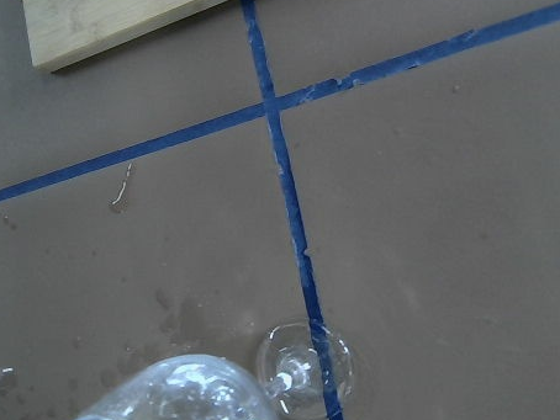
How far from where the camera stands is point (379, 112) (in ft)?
1.200

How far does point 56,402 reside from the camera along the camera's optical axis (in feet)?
1.527

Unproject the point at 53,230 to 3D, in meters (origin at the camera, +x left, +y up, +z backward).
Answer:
(0.188, -0.017, -0.469)

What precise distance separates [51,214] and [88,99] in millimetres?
101

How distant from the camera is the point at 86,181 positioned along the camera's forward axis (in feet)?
1.497

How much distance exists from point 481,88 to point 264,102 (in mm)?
141

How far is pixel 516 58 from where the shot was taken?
0.336 meters

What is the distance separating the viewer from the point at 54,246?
0.469 meters

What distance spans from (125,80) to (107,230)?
119mm

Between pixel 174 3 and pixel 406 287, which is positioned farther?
pixel 174 3

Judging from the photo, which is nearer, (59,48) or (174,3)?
(174,3)

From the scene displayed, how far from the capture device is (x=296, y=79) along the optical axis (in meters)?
0.388

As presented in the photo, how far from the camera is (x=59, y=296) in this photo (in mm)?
465

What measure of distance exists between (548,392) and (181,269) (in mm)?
251

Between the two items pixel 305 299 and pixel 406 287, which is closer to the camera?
pixel 406 287

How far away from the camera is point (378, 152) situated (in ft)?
1.200

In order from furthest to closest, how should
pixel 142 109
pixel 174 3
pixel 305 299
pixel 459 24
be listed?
1. pixel 142 109
2. pixel 174 3
3. pixel 305 299
4. pixel 459 24

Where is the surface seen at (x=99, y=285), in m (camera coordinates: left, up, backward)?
(0.144, -0.060, -0.450)

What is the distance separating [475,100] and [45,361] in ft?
1.275

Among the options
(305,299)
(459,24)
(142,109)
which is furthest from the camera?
(142,109)

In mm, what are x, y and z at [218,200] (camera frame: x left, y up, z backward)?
(44, 7, -410)

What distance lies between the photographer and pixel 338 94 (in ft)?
1.236

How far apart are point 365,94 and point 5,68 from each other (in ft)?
1.062
